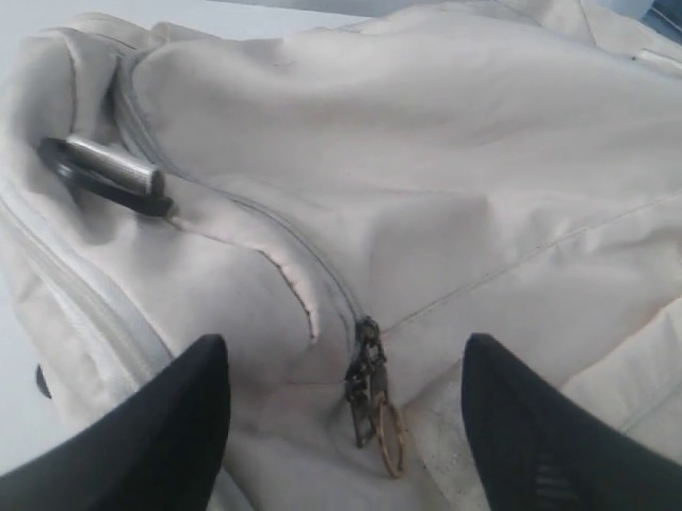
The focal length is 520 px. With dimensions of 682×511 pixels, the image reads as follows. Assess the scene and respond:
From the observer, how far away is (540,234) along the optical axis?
1.044 ft

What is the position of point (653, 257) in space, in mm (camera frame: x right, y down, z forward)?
(199, 16, 335)

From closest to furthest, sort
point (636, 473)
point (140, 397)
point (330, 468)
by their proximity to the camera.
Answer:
point (636, 473) < point (140, 397) < point (330, 468)

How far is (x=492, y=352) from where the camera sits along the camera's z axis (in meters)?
0.104

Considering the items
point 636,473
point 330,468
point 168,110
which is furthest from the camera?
point 168,110

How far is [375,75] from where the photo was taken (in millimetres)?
293

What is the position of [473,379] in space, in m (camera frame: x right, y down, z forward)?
(0.028, 0.031, 0.110)

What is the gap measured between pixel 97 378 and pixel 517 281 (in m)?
0.234

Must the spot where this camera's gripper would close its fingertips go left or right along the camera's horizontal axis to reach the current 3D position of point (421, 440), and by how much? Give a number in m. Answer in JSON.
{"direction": "right", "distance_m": 0.034}

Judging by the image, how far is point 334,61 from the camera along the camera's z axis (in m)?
0.301

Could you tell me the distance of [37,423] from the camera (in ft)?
0.834

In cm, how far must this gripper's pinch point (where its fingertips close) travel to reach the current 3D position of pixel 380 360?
9.1

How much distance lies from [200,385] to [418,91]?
239 millimetres

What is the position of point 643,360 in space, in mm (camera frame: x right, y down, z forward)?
(169, 72, 295)

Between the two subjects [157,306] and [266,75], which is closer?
[157,306]

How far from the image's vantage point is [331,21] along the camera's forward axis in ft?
2.275

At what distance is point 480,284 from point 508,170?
0.268 feet

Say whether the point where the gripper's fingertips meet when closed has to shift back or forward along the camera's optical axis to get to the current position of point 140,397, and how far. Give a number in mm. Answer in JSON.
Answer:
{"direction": "back", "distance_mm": 31}

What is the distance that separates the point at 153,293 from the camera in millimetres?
146

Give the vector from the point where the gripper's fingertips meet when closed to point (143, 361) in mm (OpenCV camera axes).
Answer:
(-50, 0, 10)

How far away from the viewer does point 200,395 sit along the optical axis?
97 millimetres

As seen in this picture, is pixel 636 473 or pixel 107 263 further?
pixel 107 263

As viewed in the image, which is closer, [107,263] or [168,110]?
[107,263]

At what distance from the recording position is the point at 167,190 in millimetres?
188

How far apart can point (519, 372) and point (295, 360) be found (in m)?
0.084

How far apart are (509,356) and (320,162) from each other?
20.9cm
